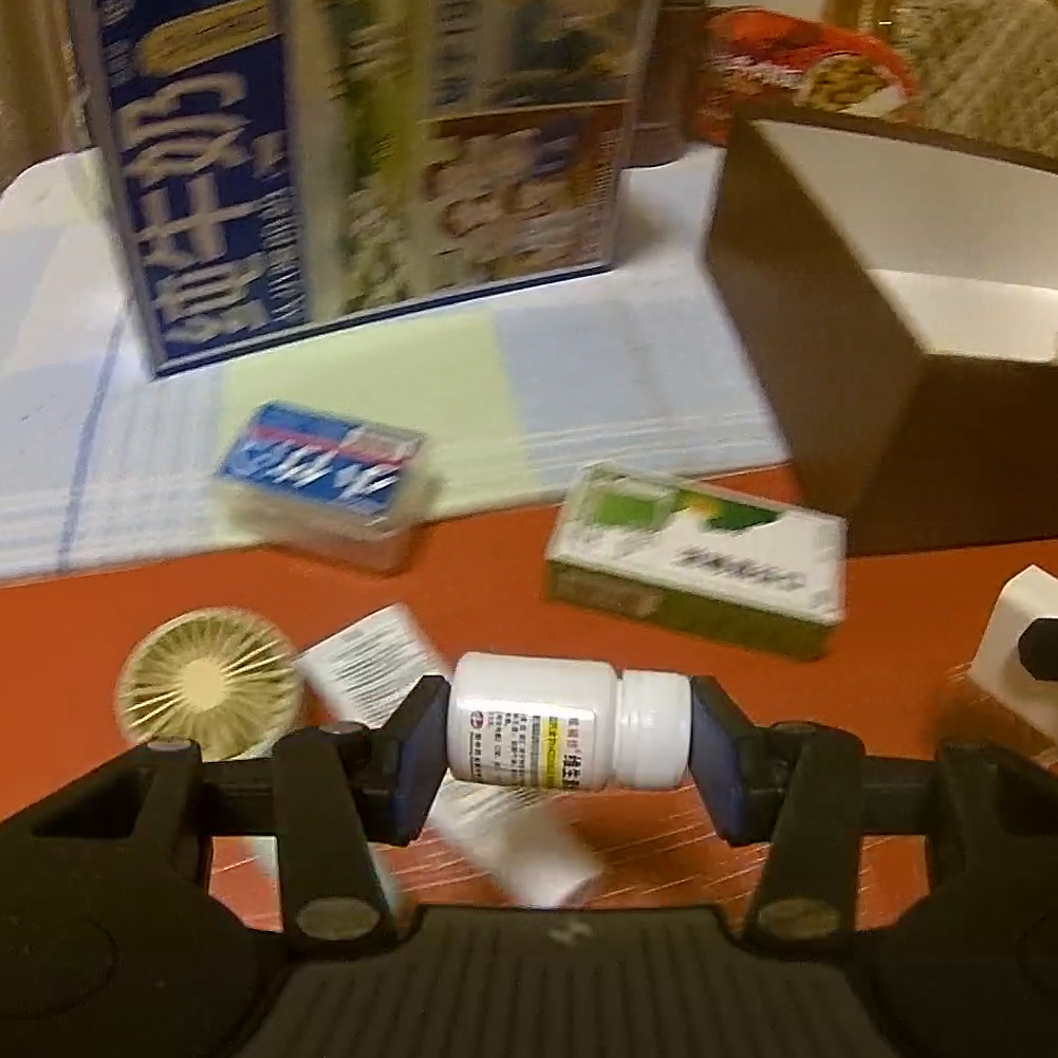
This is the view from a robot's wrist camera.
In terms of distance to the camera, which is greater: the pale checked cloth or the green-and-white box @ (699,571)?
A: the green-and-white box
B: the pale checked cloth
Answer: B: the pale checked cloth
which one is more distant the red snack pack or the large blue milk carton box @ (382,137)
A: the large blue milk carton box
B: the red snack pack
Answer: B: the red snack pack
I need to know which is nearer the camera, the white pill bottle or the blue card case.
A: the white pill bottle
B: the blue card case
Answer: A: the white pill bottle
Verify: width of the green-and-white box @ (699,571) > 4 cm?
A: Yes
B: No
Answer: A: Yes
How far is the blue card case @ (323,481) located from the green-and-white box @ (699,571)?
A: 28.2 cm
B: 15.1 cm
Answer: B: 15.1 cm
What's the camera depth reading for the hand fan?
A: 23.8 cm
B: 13.3 cm
Answer: A: 23.8 cm
